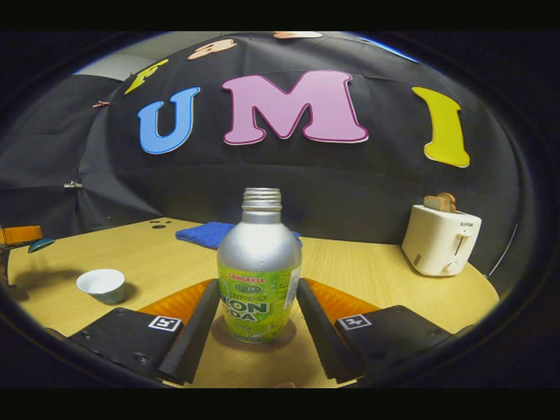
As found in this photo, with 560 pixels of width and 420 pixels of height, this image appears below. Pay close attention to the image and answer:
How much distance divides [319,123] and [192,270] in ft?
1.528

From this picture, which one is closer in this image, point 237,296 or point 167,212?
point 237,296

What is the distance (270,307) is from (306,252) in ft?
0.977

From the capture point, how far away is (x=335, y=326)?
7.2 centimetres

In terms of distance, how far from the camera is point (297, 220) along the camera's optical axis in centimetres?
50.0

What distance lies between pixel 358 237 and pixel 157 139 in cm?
78.5

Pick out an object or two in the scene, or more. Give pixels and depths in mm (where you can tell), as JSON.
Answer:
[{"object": "folded blue towel", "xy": [206, 233], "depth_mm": 431}, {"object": "toaster", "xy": [440, 240]}, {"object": "bottle", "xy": [259, 274], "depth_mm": 104}, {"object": "table", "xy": [367, 274], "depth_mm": 290}, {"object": "cup", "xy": [101, 285]}]

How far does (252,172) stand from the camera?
0.479 metres

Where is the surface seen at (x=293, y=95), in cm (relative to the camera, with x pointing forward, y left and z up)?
(36.0, -5.1, 34.2)

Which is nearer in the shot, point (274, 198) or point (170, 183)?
point (274, 198)

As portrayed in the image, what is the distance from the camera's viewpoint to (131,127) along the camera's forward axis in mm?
417

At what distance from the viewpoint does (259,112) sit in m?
0.401

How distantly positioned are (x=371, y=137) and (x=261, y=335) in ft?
1.570

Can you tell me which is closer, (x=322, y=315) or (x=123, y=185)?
(x=322, y=315)

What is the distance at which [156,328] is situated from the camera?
4.8 centimetres

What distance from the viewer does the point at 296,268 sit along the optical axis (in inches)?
4.69

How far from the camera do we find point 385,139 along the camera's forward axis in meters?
0.340

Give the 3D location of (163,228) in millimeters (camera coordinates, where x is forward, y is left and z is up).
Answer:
(511, 400, -65)
